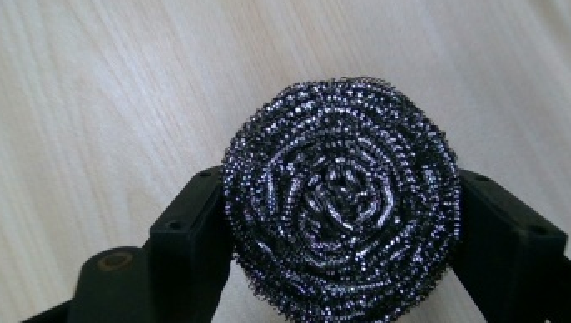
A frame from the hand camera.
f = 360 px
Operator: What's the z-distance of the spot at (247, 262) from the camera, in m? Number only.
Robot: 0.073
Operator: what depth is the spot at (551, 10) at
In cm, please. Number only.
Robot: 11.5
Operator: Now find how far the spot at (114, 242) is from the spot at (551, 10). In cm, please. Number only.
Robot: 16.8
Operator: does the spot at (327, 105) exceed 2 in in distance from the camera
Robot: Yes
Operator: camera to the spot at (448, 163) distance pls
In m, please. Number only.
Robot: 0.071
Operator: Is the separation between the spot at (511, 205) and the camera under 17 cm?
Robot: Yes
